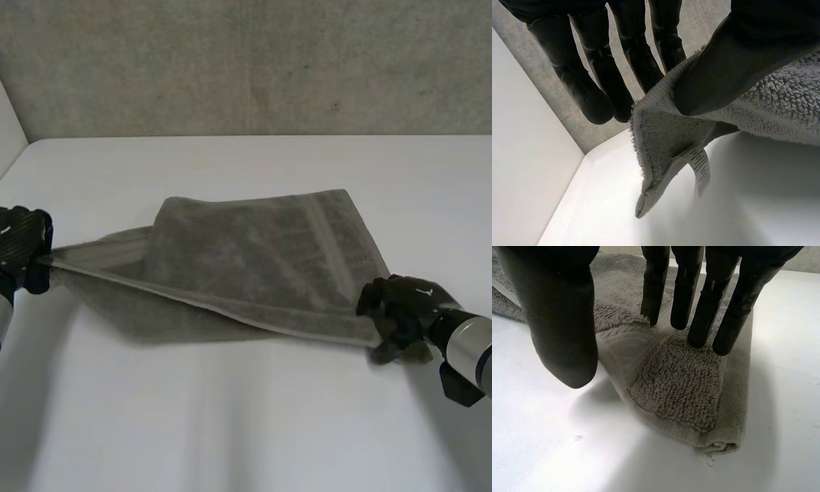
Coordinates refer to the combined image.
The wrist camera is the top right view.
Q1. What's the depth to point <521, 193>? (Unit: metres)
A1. 0.370 m.

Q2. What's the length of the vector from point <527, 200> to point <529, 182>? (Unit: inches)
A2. 1.6 in.

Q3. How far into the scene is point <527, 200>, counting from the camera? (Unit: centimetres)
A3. 37.6 cm.

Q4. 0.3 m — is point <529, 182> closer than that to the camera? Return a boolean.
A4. False

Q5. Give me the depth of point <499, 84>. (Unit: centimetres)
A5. 48.2 cm.

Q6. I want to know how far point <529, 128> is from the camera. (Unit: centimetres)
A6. 49.3 cm.

